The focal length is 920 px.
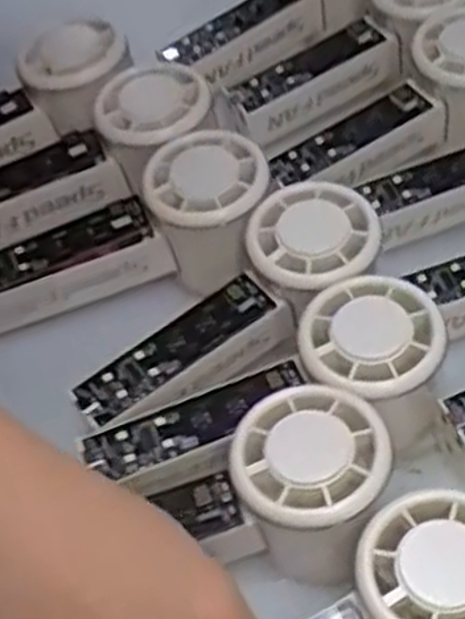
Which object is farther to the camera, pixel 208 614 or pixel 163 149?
pixel 163 149

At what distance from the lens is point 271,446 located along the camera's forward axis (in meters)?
0.33

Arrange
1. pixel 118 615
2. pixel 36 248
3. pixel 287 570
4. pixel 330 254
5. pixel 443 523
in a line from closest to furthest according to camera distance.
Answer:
pixel 118 615, pixel 443 523, pixel 287 570, pixel 330 254, pixel 36 248

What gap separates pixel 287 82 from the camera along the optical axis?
19.78 inches

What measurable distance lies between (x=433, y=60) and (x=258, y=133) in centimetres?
10.0

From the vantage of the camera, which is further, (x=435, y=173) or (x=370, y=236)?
(x=435, y=173)

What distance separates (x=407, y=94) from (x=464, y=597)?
279mm

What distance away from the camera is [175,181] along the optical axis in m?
0.42

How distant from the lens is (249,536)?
13.46 inches

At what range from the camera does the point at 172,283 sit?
455 mm

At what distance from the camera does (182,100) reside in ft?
1.47

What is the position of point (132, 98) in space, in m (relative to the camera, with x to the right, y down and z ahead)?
(-0.047, -0.100, 0.452)

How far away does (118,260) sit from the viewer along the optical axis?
0.42m

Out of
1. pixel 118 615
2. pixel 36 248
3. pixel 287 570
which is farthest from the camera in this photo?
pixel 36 248

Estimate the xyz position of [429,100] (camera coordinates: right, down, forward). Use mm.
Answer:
(101, -105, 476)

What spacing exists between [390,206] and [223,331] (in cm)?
11.2

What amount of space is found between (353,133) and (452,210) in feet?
0.21

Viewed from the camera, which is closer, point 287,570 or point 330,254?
point 287,570

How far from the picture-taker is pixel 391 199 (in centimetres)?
44.3

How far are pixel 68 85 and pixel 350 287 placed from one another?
0.638 ft

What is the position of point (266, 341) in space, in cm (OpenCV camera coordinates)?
(1.5, 1.4, 40.4)

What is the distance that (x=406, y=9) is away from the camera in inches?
19.74

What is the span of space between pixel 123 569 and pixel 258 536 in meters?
0.11
